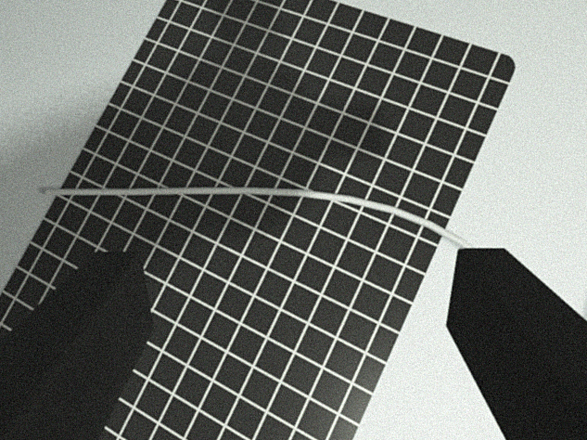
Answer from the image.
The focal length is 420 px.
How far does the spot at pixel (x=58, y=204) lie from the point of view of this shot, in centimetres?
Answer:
35.1
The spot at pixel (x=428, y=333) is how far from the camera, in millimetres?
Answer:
287
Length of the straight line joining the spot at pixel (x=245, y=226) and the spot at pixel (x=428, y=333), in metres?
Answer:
0.152
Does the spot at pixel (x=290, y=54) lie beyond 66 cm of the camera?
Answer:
No.
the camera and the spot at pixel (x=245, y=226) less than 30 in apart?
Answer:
Yes.
